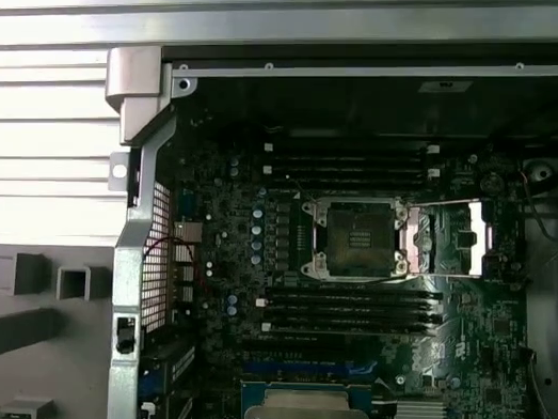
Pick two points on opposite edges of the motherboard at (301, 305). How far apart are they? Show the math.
Real size ~ 29.8 cm
Edge pixels: (174, 310), (524, 299)
Apparent size = sqrt((524 - 174)**2 + (310 - 299)**2) = 350 px
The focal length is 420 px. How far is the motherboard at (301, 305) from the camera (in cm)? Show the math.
Distance = focal length * real size / apparent size = 420 * 29.8 / 350 = 35.8 cm
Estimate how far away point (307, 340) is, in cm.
36.5
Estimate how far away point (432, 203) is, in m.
0.338
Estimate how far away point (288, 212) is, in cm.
37.3
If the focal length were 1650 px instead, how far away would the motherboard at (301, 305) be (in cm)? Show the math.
Distance = focal length * real size / apparent size = 1650 * 29.8 / 350 = 140.5 cm
